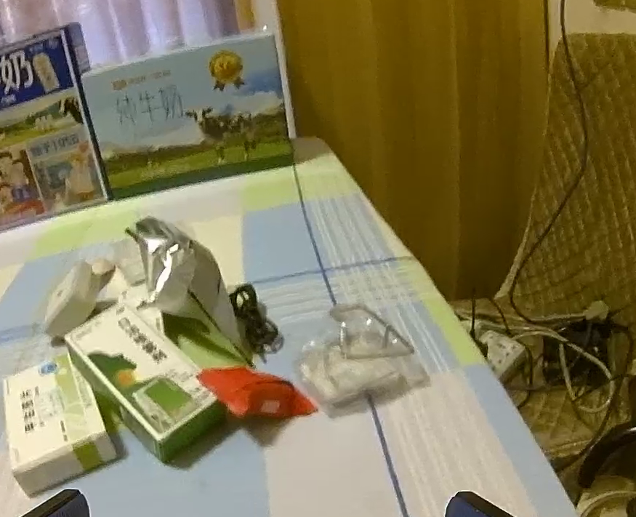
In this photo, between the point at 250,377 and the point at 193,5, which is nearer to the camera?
the point at 250,377

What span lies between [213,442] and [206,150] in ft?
1.692

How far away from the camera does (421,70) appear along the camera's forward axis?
35.82 inches

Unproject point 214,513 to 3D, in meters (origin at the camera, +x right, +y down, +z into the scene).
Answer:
(-0.059, 0.144, 0.281)

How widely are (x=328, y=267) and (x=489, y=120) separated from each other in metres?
0.615

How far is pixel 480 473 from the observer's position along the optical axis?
29.0 centimetres

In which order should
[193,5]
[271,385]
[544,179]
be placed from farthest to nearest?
[193,5]
[544,179]
[271,385]

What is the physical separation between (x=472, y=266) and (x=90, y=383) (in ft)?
2.972

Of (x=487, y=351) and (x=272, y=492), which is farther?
(x=487, y=351)

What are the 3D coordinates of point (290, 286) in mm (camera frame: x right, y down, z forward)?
(-25, 26, 503)

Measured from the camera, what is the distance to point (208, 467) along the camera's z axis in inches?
12.35

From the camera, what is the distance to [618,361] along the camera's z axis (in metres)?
0.727

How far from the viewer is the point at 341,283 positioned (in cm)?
49.7

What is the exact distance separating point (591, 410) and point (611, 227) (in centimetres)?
27.8

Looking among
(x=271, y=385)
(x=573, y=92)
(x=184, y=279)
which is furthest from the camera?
(x=573, y=92)

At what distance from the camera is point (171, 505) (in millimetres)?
288

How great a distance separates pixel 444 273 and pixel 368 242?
58.4 centimetres

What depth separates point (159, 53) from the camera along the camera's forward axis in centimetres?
70.1

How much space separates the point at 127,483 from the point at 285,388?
0.120 m

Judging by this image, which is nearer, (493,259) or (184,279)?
(184,279)

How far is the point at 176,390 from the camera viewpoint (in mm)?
328

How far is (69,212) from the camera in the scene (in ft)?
2.493

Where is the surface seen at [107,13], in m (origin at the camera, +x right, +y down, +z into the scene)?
(-0.603, -0.770, 1.441)
